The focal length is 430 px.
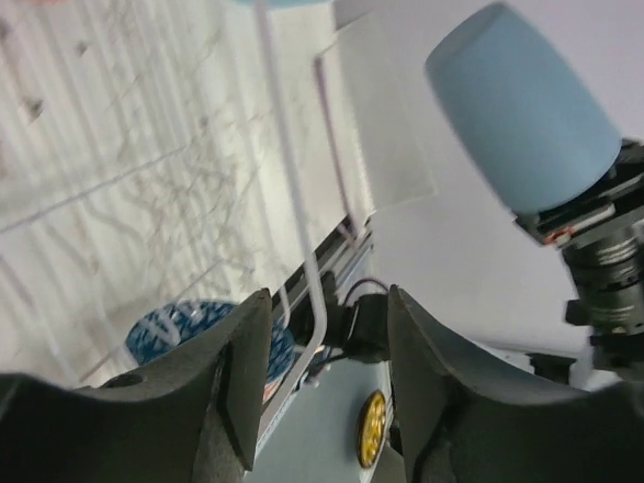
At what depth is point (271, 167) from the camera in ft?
1.722

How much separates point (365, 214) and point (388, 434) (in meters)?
0.547

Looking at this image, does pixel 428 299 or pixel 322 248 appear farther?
pixel 428 299

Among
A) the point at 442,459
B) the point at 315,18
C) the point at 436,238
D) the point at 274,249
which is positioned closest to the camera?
the point at 442,459

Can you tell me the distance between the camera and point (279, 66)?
52.4 cm

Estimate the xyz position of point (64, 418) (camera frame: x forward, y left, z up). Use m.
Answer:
(0.040, 0.024, -0.016)

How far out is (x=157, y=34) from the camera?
354 mm

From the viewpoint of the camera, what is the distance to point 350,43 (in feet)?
2.326

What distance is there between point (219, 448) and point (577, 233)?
28.7 cm

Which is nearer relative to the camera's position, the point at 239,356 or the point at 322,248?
the point at 239,356

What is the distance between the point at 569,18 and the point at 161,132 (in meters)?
0.575

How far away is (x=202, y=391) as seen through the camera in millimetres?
69

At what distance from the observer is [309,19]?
59.0 centimetres

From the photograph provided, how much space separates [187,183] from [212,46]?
0.451 ft

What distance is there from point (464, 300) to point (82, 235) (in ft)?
2.429

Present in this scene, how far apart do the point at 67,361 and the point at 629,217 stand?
1.299ft

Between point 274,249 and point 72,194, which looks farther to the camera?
point 274,249

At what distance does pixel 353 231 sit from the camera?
0.782 meters

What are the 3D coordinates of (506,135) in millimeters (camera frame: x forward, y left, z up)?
(236, -103, 59)

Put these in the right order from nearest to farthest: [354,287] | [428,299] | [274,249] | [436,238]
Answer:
[274,249] < [354,287] < [436,238] < [428,299]

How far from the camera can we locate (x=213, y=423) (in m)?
0.075

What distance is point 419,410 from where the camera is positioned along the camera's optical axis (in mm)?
86

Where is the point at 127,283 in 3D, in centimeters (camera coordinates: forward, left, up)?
(34.2, 15.3, -3.3)
